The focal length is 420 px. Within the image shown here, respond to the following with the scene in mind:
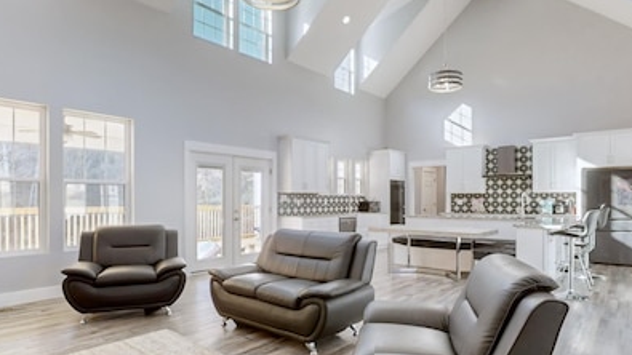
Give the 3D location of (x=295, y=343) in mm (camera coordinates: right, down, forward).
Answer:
(-173, 1422, 3511)

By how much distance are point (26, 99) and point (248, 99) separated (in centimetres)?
341

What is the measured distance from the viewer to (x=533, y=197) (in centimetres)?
877

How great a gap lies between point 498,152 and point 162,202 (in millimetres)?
6925

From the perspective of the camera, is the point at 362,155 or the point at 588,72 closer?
the point at 588,72

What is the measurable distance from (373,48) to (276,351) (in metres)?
8.45

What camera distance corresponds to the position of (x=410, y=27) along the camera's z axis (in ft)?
31.3

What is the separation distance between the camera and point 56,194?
17.2 ft

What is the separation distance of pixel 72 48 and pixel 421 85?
7667 millimetres

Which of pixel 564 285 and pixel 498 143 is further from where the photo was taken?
pixel 498 143

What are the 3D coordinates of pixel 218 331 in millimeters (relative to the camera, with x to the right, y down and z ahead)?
(-889, 1423, 3783)

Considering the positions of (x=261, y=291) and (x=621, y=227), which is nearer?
(x=261, y=291)

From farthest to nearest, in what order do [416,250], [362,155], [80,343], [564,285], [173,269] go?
1. [362,155]
2. [416,250]
3. [564,285]
4. [173,269]
5. [80,343]

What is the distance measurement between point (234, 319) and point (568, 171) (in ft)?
23.9

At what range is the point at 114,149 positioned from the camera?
5.87 m

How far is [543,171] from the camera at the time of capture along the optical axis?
8392 millimetres

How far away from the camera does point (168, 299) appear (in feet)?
14.3

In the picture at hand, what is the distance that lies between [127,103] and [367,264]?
414 centimetres

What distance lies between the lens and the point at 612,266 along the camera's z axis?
7.26 m

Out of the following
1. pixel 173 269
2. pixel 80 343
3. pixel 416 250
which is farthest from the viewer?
pixel 416 250

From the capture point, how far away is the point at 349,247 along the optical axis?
371 centimetres

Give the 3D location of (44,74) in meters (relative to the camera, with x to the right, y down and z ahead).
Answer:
(-3.24, -1.22, 5.12)

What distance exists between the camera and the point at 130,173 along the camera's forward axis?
5.96 meters
